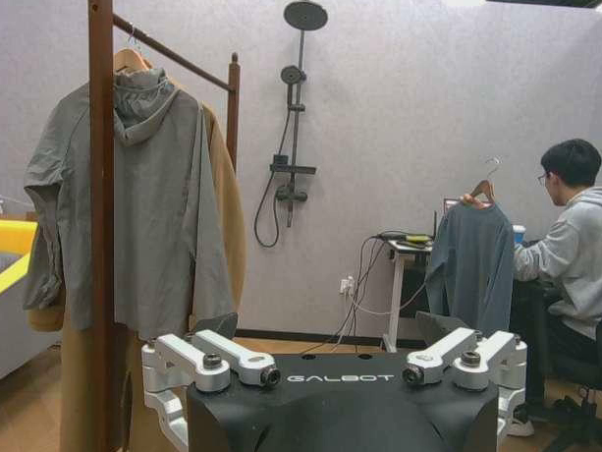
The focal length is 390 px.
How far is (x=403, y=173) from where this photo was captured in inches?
95.92

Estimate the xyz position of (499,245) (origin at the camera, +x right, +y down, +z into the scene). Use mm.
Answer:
(671, 65, 1291)

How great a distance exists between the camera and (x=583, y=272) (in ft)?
4.612

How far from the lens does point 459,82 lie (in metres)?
2.368

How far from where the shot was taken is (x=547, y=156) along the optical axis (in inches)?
62.83

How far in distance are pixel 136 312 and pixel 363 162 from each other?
68.86 inches

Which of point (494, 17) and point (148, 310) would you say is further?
point (494, 17)

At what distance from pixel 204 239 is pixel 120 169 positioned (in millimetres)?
293

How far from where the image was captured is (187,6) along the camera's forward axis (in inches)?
92.69

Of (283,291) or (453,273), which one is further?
(283,291)

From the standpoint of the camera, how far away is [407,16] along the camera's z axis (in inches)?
91.79

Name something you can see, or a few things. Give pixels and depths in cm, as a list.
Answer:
- garment [472,266]: 147.0 cm

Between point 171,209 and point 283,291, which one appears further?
point 283,291

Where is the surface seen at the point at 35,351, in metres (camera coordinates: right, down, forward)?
(-1.317, 0.622, 1.918)

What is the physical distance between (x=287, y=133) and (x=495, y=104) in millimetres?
1306

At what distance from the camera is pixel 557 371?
4.761ft

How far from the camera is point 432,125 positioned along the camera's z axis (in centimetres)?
240.0

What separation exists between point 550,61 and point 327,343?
225.5 centimetres
